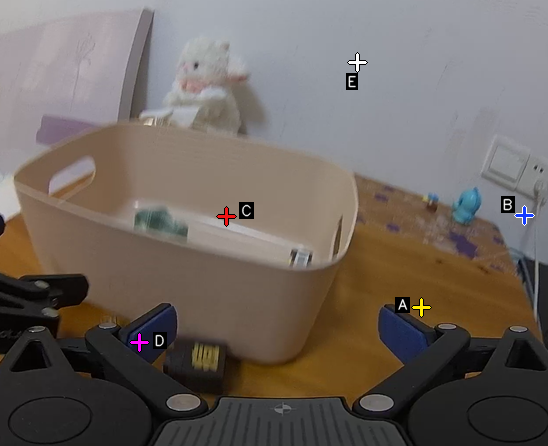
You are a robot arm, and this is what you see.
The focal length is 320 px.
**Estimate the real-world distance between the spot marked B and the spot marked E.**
46 centimetres

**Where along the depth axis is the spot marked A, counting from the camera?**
33 centimetres

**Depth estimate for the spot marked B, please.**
54 centimetres

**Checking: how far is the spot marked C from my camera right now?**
39 centimetres

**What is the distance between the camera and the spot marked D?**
9 centimetres

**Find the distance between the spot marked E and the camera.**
54 centimetres

